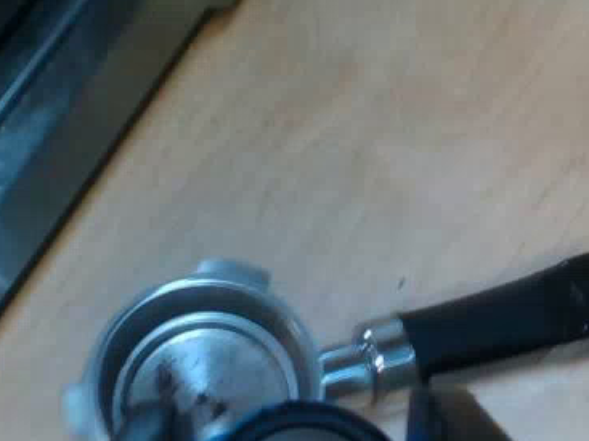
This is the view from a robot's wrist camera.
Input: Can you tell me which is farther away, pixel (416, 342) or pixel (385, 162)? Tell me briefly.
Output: I'd go with pixel (385, 162).
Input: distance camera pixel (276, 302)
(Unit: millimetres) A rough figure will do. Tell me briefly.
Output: Approximately 251 mm.
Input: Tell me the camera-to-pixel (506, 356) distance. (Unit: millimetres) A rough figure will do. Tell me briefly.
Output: Maybe 277 mm.
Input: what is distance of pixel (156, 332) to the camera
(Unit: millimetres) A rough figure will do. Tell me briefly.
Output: That's 258 mm.
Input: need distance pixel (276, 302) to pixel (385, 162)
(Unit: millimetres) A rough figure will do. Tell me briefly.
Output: Roughly 100 mm.
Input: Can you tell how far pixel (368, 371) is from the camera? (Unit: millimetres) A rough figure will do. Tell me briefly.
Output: 269 mm or so.
